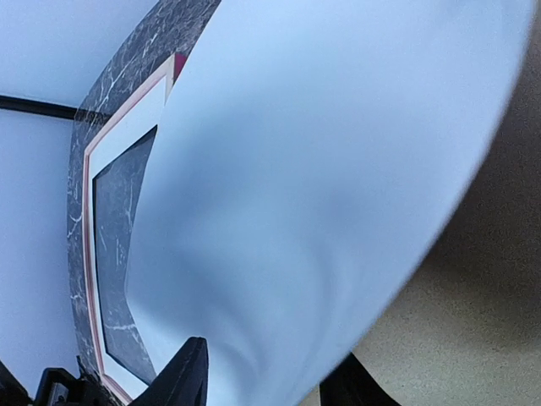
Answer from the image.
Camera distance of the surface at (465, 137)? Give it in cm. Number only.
10.7
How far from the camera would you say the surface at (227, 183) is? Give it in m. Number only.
0.214
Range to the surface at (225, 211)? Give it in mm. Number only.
215
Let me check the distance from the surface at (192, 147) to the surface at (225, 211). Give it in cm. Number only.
7.1
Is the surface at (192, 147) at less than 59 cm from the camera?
yes
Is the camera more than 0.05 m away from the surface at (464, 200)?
yes
